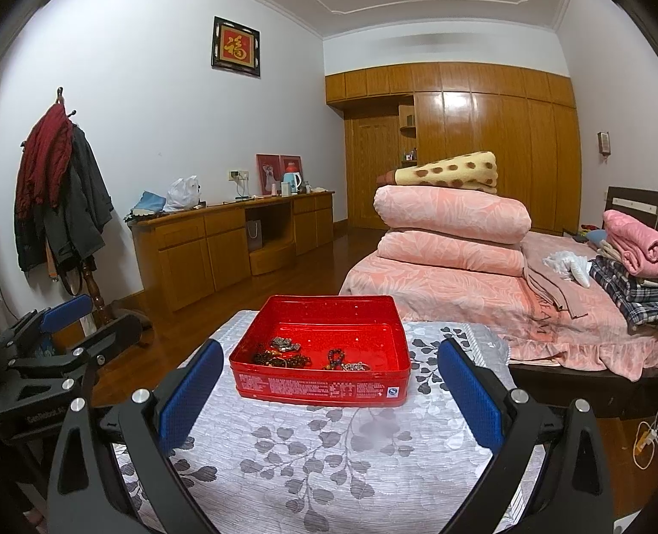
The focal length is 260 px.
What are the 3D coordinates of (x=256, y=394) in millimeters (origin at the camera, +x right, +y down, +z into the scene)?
(-105, 182, 334)

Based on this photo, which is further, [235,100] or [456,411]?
[235,100]

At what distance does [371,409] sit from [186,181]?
1779 mm

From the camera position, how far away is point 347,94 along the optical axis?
126.19 inches

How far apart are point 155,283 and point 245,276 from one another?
73.3 centimetres

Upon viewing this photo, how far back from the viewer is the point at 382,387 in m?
0.308

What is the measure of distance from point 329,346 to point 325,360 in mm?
43

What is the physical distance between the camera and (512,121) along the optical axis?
2260 mm

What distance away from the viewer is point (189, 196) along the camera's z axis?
1577 mm

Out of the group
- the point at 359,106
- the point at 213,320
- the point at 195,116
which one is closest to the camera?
the point at 213,320

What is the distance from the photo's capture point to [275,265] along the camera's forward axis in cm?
222.7

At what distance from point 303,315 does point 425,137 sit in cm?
321.8

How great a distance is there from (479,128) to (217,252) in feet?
10.470

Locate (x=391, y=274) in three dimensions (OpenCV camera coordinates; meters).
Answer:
(0.231, 0.027, 0.960)

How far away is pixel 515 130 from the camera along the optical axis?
227.9 cm

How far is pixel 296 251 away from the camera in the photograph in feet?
8.374

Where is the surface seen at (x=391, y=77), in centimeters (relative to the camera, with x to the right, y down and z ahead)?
(84.5, -258.5, 281.8)

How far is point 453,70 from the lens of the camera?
2.379 meters

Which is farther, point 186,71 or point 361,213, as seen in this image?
point 361,213

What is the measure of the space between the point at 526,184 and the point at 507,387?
10.658ft

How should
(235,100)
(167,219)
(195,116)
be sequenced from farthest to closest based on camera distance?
(235,100) → (195,116) → (167,219)

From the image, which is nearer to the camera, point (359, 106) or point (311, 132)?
point (311, 132)

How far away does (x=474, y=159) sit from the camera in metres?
0.874
